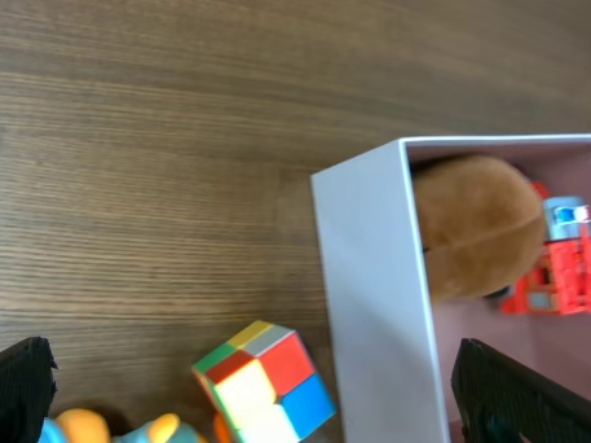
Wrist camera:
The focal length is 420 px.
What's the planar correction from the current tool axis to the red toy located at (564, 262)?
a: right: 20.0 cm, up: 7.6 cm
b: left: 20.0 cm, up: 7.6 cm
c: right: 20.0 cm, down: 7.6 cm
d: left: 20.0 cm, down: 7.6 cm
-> c: right: 20.0 cm, down: 7.6 cm
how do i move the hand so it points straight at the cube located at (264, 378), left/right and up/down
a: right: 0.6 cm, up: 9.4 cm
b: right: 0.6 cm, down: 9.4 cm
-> b: right: 0.6 cm, down: 9.4 cm
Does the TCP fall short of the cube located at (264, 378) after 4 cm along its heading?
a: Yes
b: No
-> a: Yes
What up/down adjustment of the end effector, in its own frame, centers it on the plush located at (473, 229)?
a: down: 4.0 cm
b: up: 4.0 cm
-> a: down: 4.0 cm
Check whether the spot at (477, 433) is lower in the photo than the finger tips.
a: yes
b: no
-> a: yes
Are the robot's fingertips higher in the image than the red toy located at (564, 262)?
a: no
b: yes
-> a: no
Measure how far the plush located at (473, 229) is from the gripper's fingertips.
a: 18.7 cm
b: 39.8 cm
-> a: 18.7 cm
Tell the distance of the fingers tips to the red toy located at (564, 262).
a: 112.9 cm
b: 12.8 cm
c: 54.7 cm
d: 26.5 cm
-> d: 26.5 cm
